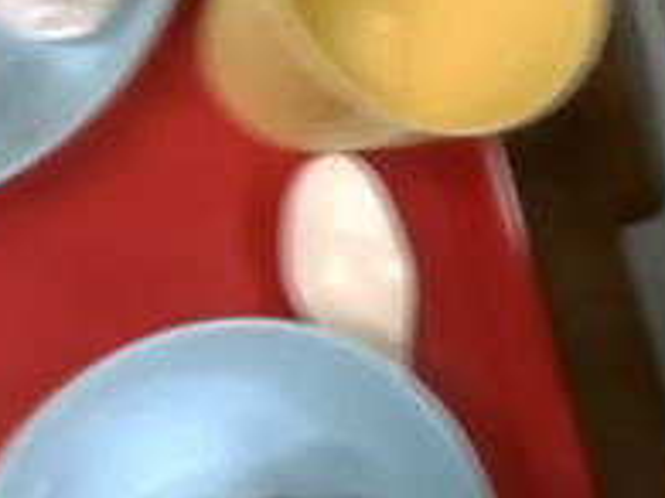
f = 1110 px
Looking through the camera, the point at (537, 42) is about 23.8cm away.
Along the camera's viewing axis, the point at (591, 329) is 32.0cm out.
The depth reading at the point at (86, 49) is 26.4cm.
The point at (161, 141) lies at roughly 27.9cm from the camera.
